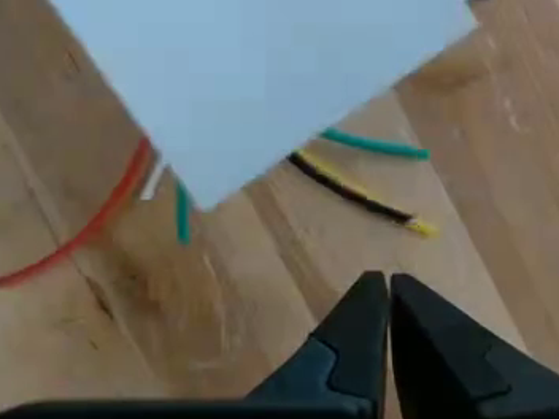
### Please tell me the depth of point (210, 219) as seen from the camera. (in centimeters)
About 13.2 centimeters.

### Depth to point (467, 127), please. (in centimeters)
About 12.2 centimeters.

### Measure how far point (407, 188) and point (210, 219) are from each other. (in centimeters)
About 5.0 centimeters.

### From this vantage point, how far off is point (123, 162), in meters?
About 0.133 meters.

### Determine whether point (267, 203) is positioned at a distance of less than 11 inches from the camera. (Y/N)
Y.

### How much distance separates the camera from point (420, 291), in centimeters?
About 9.2 centimeters.

